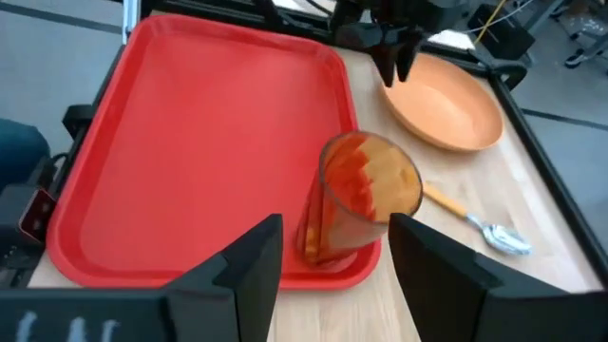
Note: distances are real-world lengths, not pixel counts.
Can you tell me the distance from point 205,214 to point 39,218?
0.496 feet

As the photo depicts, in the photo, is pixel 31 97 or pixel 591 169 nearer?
pixel 31 97

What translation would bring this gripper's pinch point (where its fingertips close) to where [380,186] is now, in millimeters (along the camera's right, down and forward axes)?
(59, -6, 174)

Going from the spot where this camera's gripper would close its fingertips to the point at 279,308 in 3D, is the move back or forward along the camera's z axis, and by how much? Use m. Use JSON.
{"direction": "forward", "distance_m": 0.211}

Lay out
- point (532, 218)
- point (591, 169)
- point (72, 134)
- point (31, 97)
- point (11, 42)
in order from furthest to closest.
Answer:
point (591, 169)
point (11, 42)
point (31, 97)
point (532, 218)
point (72, 134)

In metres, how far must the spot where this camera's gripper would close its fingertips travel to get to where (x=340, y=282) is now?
0.241

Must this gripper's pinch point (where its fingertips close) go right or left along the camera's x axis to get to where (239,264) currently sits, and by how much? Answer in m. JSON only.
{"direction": "left", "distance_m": 0.025}

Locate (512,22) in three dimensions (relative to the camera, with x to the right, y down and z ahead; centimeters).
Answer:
(176.4, -128.2, 257.6)

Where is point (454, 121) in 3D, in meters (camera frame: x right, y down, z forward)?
(0.281, -0.098, 0.573)

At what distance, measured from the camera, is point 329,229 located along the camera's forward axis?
26.5 cm

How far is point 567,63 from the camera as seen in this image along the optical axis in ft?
9.206

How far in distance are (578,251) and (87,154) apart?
2.256 feet

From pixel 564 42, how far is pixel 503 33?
3.981 ft

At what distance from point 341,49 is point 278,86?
0.190m

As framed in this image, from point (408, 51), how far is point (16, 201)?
48.3 cm

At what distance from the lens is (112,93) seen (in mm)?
391

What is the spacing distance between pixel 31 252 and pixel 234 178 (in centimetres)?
21.1

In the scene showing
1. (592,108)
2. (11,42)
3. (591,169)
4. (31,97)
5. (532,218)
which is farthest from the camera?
(592,108)

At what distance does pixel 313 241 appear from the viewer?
0.307m

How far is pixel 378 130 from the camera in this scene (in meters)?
0.508

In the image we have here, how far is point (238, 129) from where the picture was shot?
43.6 centimetres

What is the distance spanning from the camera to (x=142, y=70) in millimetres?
452

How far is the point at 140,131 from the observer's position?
39.4 cm

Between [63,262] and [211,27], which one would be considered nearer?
[63,262]

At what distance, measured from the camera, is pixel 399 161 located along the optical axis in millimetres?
265

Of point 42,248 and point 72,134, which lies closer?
point 42,248

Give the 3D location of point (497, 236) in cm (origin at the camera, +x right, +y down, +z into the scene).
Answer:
(27.2, 8.9, 42.9)
